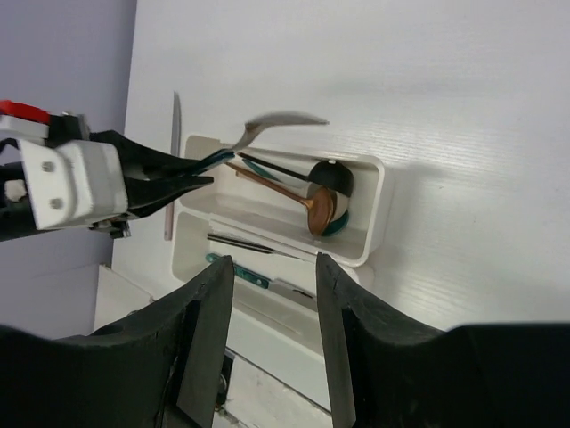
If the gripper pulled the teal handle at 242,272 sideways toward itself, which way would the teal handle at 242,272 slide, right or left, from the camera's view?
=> Right.
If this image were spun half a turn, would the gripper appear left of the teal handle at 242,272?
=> Yes.
